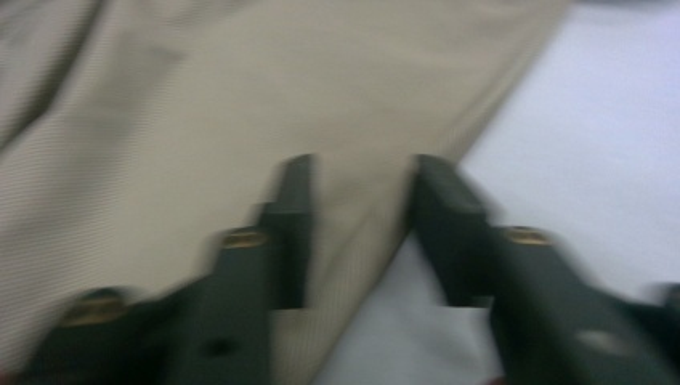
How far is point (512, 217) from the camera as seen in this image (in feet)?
0.425

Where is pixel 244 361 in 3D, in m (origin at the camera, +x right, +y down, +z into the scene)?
(-0.013, 0.024, 0.048)

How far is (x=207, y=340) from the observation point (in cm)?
5.1

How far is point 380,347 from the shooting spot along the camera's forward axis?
11.1cm

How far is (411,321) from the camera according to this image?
0.115m

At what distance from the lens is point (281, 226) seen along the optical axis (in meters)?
0.077

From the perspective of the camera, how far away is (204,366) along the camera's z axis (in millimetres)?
48

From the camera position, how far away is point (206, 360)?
0.158 ft

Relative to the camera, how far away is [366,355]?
0.359 feet

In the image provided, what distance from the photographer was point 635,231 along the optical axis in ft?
0.422
